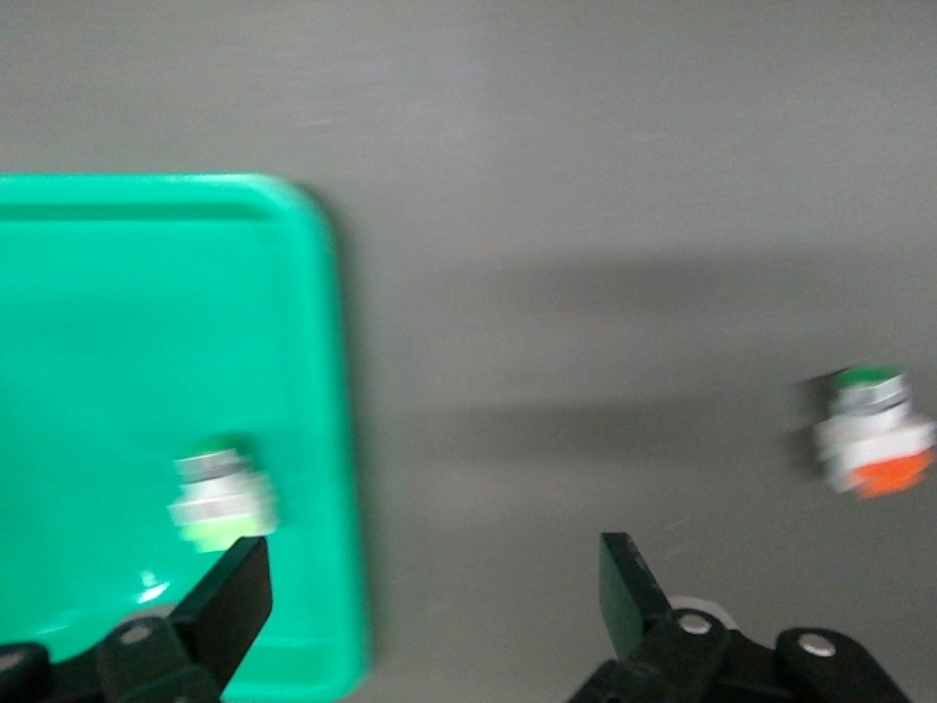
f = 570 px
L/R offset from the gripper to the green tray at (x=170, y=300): Left 16.0 cm
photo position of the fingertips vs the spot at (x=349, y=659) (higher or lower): Higher
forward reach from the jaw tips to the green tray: 16.0 cm
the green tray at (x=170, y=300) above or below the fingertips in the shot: Above
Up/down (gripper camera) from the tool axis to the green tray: Up
